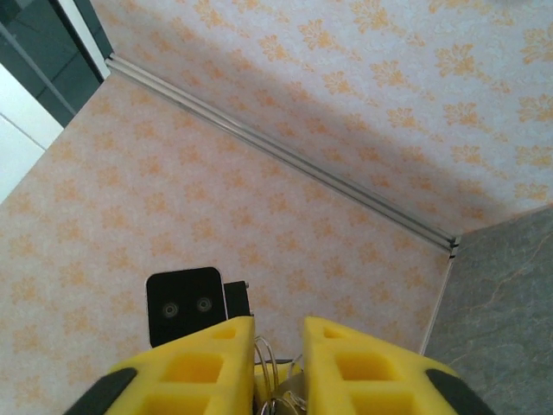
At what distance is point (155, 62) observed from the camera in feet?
2.557

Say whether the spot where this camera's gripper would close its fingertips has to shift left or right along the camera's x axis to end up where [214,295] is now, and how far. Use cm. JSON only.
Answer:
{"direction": "left", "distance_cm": 3.7}

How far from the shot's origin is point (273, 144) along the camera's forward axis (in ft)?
2.713

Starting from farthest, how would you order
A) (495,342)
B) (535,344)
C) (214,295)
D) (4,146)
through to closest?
(4,146), (495,342), (535,344), (214,295)

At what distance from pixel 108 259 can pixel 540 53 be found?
800mm

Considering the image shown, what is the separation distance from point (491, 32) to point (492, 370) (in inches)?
18.15

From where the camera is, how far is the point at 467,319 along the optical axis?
600 mm

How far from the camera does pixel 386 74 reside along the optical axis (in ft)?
1.632

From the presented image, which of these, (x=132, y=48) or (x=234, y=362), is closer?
(x=234, y=362)

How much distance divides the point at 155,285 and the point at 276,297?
59.6cm

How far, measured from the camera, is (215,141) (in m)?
0.832

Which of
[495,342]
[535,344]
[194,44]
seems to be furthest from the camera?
[194,44]

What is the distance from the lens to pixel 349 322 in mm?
759

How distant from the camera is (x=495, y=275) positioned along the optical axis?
591 millimetres

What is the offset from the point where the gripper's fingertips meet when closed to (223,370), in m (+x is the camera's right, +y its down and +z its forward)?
(-0.011, -0.004, -0.030)

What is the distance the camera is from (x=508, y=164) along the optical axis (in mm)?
535

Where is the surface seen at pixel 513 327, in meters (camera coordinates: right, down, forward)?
(0.347, 0.182, 0.497)

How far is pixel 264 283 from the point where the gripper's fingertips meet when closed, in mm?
679

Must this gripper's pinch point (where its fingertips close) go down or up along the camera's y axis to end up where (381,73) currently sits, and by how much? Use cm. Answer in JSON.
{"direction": "up", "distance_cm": 23.0}

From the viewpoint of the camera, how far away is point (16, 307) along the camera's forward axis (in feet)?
2.217

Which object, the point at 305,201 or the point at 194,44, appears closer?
the point at 194,44

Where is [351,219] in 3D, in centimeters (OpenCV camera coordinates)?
(17.4, 3.5, 82.6)

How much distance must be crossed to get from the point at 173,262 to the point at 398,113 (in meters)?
0.544

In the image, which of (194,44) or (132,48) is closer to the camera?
(194,44)

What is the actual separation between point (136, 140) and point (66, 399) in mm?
557

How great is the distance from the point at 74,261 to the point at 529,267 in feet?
2.795

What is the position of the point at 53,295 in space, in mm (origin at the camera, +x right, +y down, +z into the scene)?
(-468, 187, 690)
